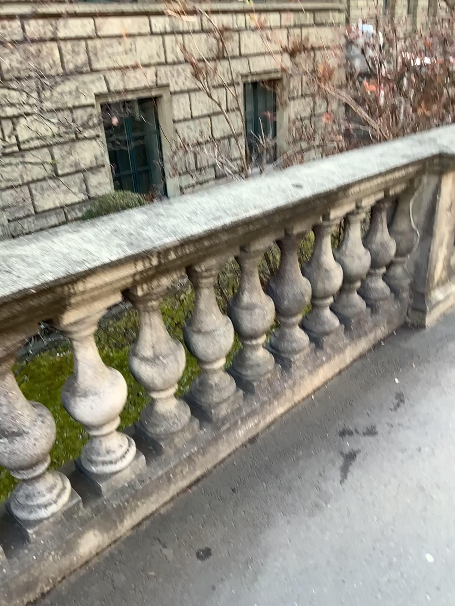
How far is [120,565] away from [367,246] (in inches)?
75.2

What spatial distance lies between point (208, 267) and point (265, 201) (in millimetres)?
309

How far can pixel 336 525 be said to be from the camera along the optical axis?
5.88 feet

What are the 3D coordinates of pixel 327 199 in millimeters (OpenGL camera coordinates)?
(409, 397, -2039)

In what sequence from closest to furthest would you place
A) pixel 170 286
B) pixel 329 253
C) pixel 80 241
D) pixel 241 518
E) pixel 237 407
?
pixel 80 241 < pixel 170 286 < pixel 241 518 < pixel 237 407 < pixel 329 253

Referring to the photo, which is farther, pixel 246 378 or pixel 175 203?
pixel 246 378

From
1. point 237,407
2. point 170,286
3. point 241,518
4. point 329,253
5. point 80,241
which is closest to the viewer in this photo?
point 80,241

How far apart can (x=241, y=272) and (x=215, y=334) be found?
270 mm

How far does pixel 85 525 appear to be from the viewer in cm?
165

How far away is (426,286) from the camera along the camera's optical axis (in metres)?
3.03

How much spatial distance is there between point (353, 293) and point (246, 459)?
3.60 feet

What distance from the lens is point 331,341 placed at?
8.30 ft

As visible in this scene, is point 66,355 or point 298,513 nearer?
point 298,513

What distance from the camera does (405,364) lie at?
267cm

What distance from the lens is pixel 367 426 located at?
2.26m

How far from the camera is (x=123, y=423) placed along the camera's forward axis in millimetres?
1730

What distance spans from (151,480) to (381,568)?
32.7 inches

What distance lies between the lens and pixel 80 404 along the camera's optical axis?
157 cm

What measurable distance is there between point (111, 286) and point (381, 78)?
294 centimetres

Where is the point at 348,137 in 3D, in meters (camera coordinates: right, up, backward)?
(0.80, 1.04, -3.29)

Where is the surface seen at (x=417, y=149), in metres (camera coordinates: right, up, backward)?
(0.96, 0.74, -2.53)

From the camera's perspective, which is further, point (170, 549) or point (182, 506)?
point (182, 506)

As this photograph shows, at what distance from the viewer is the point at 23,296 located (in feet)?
3.93
